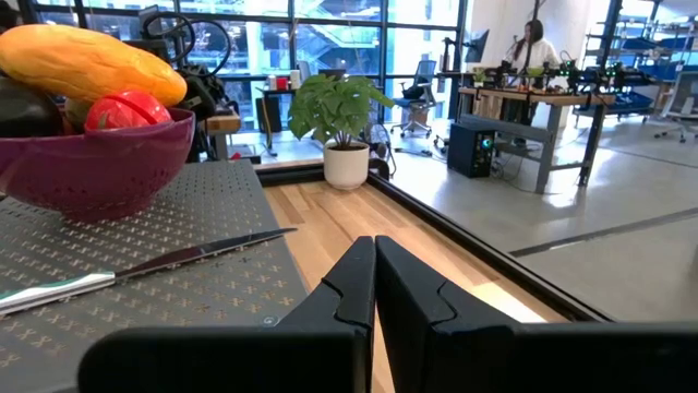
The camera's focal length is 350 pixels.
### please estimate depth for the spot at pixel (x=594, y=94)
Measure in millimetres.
2940 mm.

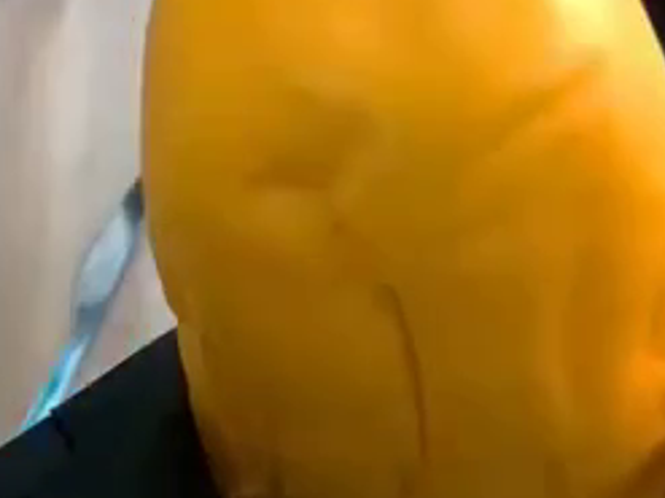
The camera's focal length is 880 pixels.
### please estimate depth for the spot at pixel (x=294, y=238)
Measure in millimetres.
68 mm.

